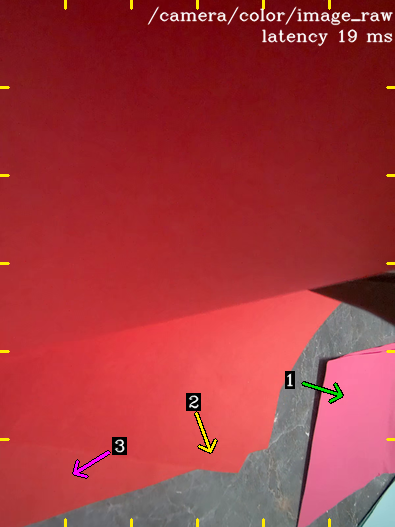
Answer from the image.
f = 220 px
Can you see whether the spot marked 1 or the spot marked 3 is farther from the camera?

the spot marked 1

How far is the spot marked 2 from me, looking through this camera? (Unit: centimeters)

13.2 cm

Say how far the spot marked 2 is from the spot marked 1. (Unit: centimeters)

13.9 cm

